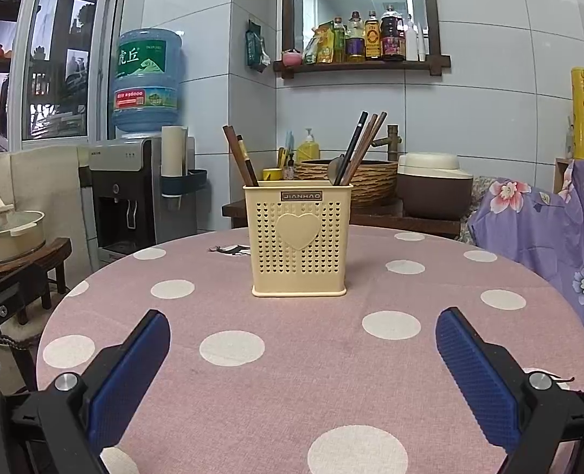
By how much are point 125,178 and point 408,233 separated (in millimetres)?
910

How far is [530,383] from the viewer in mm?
63

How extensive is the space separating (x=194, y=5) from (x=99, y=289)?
3.880 feet

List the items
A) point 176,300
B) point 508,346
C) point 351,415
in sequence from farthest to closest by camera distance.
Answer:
point 176,300 > point 508,346 > point 351,415

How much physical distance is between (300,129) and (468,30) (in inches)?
35.31

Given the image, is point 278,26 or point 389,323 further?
point 278,26

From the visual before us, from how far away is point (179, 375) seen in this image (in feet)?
0.964

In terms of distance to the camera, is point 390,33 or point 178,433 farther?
point 390,33

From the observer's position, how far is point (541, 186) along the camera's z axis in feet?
3.707

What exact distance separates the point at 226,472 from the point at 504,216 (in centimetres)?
91.0

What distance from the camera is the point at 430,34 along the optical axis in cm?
111.6

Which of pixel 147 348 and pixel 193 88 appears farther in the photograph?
pixel 193 88

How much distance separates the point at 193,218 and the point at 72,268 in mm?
541

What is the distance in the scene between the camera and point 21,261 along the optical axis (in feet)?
1.658

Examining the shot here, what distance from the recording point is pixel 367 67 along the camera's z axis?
125.6 centimetres

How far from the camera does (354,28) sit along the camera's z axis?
1189 millimetres

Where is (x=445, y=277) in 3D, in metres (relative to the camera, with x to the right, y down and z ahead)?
(0.253, 0.069, 0.509)

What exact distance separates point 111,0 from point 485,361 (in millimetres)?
1623

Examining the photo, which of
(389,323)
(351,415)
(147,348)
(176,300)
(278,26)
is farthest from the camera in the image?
(278,26)

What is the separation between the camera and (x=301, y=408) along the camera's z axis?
0.840 feet

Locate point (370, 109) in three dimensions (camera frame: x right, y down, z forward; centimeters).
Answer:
(33.5, -54.6, 133.4)

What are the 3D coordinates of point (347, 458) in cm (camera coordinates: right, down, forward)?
(3.8, 16.1, 20.0)

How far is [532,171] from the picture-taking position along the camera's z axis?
113.0 cm
